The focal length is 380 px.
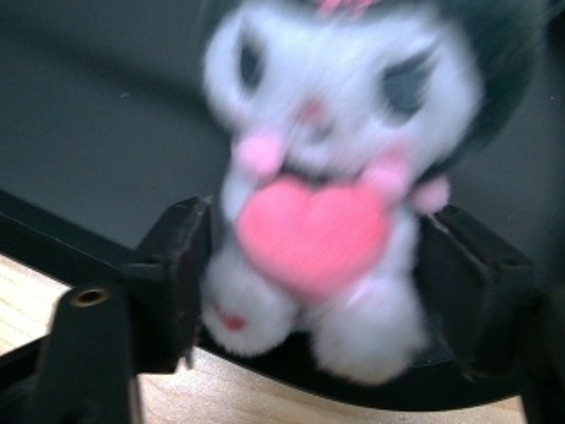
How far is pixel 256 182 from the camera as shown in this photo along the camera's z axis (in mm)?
81

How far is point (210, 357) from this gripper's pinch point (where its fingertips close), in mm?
54

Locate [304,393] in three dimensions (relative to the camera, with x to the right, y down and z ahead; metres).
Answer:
(0.007, 0.060, 0.126)

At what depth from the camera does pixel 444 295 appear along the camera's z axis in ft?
0.281

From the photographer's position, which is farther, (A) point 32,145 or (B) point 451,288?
(A) point 32,145

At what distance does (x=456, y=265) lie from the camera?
8.1 centimetres

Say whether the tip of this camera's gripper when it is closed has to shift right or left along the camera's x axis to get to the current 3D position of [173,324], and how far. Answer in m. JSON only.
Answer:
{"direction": "left", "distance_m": 0.028}

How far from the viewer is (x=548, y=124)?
0.421 feet

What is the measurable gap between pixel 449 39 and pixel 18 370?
0.096 meters

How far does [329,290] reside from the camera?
7.9 cm

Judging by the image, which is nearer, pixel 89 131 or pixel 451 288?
pixel 451 288

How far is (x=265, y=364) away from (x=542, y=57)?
0.446 feet

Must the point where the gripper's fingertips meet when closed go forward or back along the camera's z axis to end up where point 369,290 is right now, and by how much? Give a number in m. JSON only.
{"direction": "back", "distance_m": 0.033}

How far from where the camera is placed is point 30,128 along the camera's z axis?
136 millimetres

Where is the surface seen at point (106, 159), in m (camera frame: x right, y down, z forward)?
(-0.062, -0.018, 0.134)

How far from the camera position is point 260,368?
4.43 inches

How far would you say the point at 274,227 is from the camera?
7.9 centimetres

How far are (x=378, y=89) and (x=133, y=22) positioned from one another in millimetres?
106

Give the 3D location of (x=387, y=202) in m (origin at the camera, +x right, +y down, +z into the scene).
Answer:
(0.022, -0.002, 0.079)

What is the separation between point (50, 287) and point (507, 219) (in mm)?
158

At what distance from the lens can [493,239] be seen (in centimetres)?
8.0

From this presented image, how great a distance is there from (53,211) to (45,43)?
62mm

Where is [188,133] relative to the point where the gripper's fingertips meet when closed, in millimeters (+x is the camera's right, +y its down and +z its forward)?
(-41, -36, 21)
